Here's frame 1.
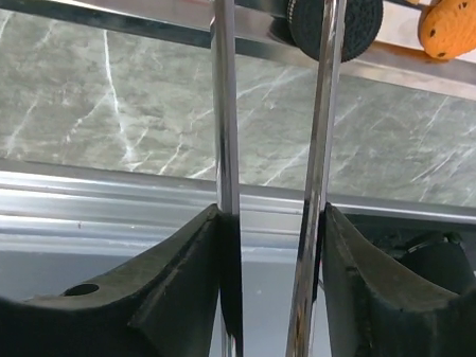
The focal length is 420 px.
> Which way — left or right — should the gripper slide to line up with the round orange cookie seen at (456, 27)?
Right.
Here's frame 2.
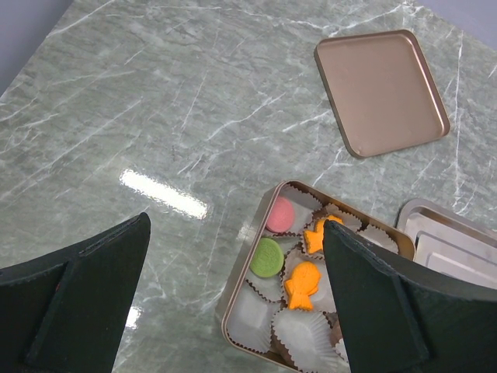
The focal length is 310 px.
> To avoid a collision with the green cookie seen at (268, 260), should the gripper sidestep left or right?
Left.
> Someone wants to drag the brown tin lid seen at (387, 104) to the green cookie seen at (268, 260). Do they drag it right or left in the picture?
Left.
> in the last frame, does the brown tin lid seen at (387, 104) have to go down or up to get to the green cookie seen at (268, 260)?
Down.
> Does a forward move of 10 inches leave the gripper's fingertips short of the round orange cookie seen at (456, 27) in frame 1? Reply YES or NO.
NO.
